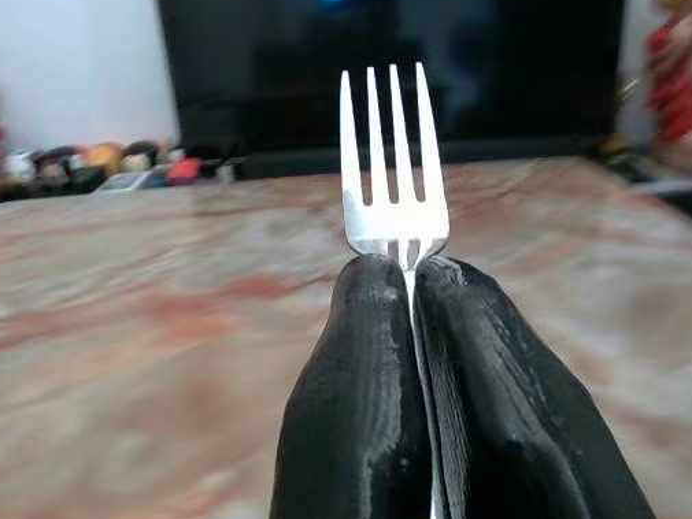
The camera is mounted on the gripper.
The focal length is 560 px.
Input: How much distance separates the camera from the fork at 395,221?
(1) 11.9cm (2) 18.8cm (3) 29.6cm
Output: 1
Input: How much distance separates the camera from the surface at 33,426?
(1) 9.3cm (2) 31.8cm (3) 17.2cm (4) 59.0cm
Output: 2
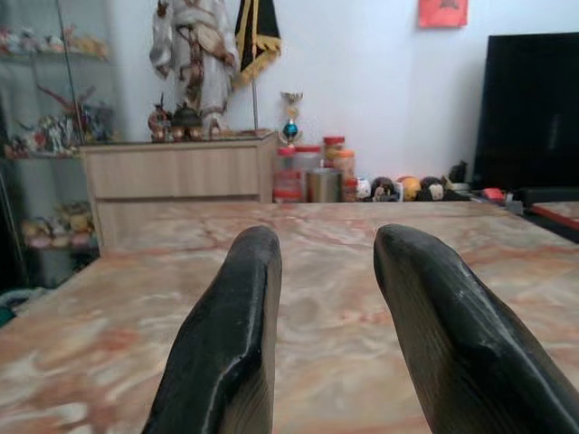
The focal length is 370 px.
Input: How much distance separates the camera from the surface at 333,411?
(1) 30.2cm (2) 52.8cm
Output: 1
Input: How much distance separates the camera from the surface at 210,125?
(1) 66.2cm (2) 132.7cm (3) 266.3cm (4) 534.3cm
Output: 2
